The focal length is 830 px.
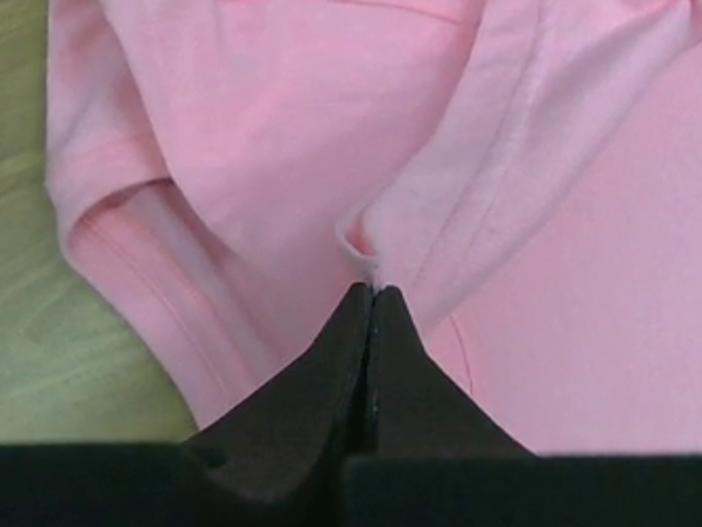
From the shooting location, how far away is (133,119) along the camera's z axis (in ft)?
0.812

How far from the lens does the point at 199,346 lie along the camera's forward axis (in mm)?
250

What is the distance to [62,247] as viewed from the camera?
24.4cm

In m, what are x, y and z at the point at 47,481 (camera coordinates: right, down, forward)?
(-0.012, 0.009, 0.035)

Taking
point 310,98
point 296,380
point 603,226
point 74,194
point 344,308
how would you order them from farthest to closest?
point 603,226
point 310,98
point 74,194
point 344,308
point 296,380

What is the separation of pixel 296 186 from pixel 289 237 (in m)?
0.017

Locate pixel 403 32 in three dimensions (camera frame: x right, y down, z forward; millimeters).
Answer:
(18, -77, 271)

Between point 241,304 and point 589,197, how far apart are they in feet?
0.414

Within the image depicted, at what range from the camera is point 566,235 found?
281mm

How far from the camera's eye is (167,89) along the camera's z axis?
247mm

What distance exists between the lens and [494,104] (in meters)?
0.255

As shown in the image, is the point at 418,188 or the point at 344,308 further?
the point at 418,188

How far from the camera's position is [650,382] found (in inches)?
11.12

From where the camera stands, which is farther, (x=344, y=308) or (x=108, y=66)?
(x=108, y=66)

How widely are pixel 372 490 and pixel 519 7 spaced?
0.255 metres

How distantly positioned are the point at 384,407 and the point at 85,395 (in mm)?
181

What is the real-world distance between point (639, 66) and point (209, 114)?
14.3 centimetres

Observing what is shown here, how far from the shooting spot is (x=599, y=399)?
27.8 cm

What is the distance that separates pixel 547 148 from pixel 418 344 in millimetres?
158

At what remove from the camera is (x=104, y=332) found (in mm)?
253

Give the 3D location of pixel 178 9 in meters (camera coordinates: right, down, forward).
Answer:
(-0.053, -0.078, 0.252)

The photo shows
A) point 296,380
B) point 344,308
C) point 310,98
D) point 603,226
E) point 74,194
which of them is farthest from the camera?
point 603,226

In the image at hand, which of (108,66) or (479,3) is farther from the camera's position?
(479,3)
